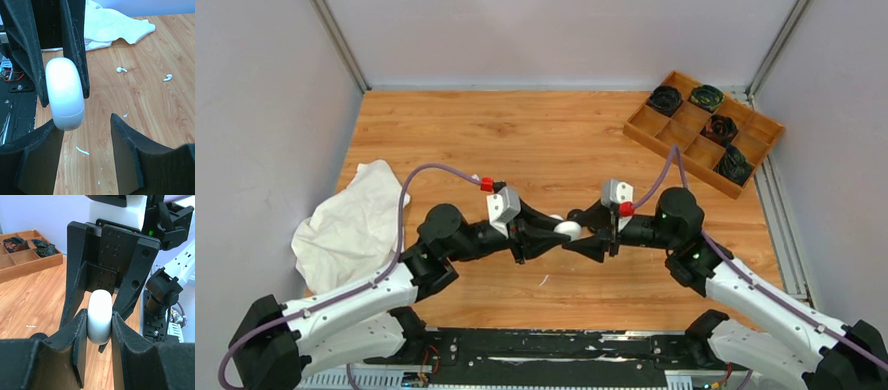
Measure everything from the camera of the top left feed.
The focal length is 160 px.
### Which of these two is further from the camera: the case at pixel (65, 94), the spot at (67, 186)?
the spot at (67, 186)

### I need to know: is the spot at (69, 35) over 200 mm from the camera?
no

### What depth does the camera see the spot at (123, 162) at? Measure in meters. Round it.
0.09 m

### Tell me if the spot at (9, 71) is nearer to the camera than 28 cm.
no

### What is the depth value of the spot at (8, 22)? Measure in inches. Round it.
5 in

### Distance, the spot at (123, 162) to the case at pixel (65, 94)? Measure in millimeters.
49 mm

